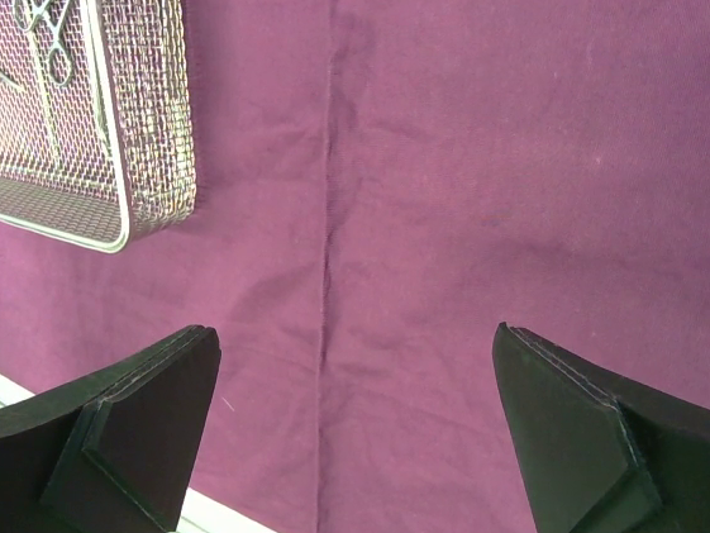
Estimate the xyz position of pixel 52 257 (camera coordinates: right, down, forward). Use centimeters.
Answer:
(-29.0, -0.8, 47.4)

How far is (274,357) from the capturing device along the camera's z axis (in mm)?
362

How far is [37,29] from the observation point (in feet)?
1.240

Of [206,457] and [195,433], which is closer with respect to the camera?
[195,433]

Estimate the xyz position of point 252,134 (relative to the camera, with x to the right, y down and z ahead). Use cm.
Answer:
(-6.3, -8.2, 30.9)

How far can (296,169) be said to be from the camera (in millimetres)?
299

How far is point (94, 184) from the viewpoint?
0.400m

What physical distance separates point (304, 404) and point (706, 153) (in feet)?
0.925

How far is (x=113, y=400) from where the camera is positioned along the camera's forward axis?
0.087 m

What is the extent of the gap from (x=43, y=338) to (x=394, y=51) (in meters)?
0.499

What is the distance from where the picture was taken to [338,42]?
0.261 metres

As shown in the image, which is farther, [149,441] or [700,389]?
[700,389]

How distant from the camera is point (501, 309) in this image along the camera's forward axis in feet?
0.859

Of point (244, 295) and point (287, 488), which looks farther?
point (287, 488)

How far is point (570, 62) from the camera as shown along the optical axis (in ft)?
0.691

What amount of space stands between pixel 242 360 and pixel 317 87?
0.210 meters

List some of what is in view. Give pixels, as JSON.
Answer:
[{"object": "tray", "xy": [115, 218]}]

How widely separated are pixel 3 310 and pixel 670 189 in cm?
65.4
